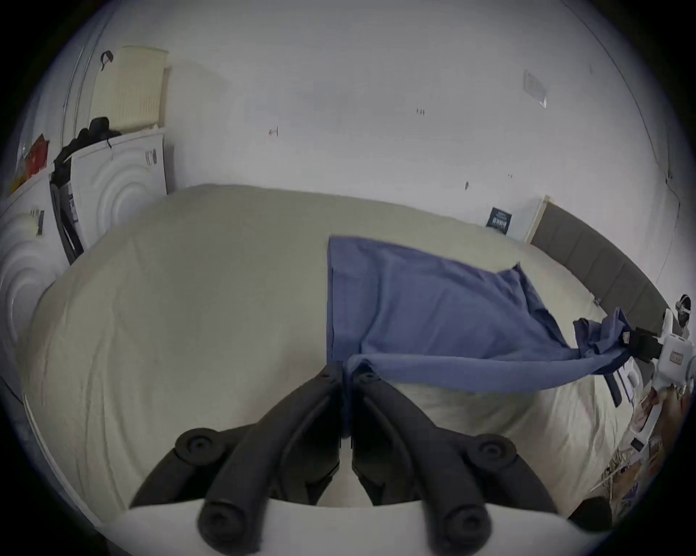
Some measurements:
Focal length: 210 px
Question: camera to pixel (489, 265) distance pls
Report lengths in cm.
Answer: 52.4 cm or so.

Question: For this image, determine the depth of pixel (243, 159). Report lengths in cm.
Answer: 80.9 cm.

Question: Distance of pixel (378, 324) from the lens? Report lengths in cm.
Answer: It's 27.9 cm away.

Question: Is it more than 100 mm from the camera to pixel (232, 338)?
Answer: Yes

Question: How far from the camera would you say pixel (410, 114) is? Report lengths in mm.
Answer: That's 703 mm.

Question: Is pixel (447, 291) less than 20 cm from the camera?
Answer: No

